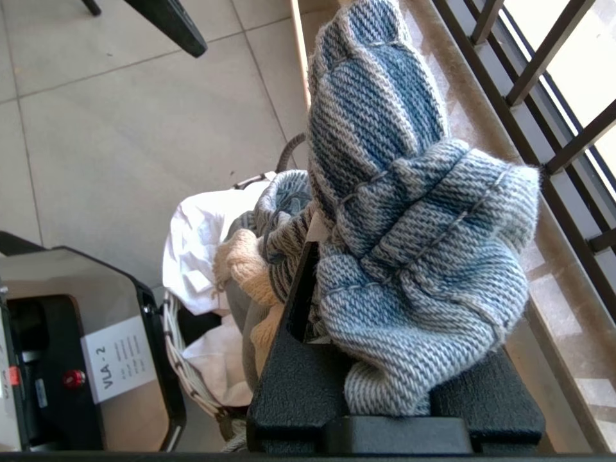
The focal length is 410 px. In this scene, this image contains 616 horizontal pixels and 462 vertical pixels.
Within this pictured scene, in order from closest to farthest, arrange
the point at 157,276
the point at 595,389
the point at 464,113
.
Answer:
the point at 595,389, the point at 464,113, the point at 157,276

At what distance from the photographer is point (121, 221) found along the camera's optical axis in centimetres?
100.4

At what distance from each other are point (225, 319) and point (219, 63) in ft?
2.685

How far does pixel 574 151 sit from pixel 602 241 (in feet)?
0.422

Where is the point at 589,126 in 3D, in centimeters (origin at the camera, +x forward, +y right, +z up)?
(49.9, 35.5, 13.2)

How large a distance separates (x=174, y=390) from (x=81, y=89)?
0.879m

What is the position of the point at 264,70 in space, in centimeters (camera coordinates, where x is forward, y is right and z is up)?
(112.4, -11.6, 43.2)

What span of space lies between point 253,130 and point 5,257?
58.6 cm

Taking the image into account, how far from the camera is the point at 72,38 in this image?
46.85 inches

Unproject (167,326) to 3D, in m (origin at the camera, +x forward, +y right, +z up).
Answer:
(0.560, -0.184, -0.126)

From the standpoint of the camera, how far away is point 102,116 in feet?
3.616

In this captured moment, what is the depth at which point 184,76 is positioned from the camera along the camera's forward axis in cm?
113.4

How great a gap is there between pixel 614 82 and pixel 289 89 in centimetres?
77.1

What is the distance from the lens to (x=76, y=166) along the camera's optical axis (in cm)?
105.9

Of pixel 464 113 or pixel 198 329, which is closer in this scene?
pixel 198 329

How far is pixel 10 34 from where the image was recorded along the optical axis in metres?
1.205

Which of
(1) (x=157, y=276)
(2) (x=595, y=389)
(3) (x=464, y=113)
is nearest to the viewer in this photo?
(2) (x=595, y=389)

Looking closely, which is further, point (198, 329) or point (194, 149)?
point (194, 149)

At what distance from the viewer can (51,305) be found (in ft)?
2.237

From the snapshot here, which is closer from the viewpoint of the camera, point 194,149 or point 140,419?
point 140,419

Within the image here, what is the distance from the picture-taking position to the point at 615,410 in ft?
1.792

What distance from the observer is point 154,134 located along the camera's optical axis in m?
1.078

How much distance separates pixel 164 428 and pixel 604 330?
65.3 cm
